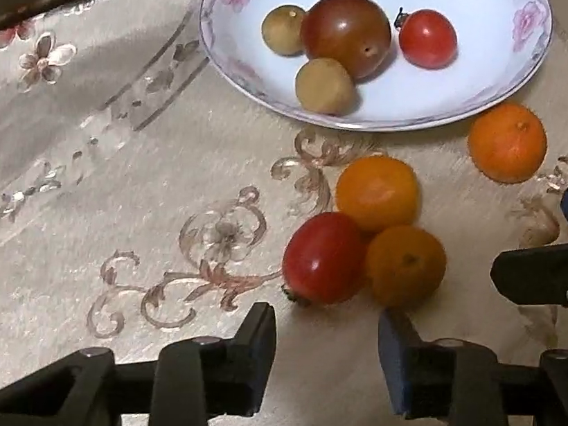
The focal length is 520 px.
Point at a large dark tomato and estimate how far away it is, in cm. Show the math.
Position in the image: (345, 37)
Edge pixels: (306, 12), (389, 53)
Apparent span = √((389 − 306)² + (53 − 12)²) = 93 px
Actual span ≈ 4.4 cm
Distance from the camera = focal length × actual span ÷ apparent span = 520 × 4.4 ÷ 93 = 24.6 cm
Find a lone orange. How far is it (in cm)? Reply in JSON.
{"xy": [507, 140], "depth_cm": 20.6}
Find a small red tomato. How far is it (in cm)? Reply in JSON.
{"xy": [429, 38], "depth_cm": 23.8}
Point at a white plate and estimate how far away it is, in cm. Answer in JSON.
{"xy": [462, 111], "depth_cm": 20.6}
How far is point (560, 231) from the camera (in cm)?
20.9
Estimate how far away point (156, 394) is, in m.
0.080
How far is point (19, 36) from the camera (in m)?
0.286
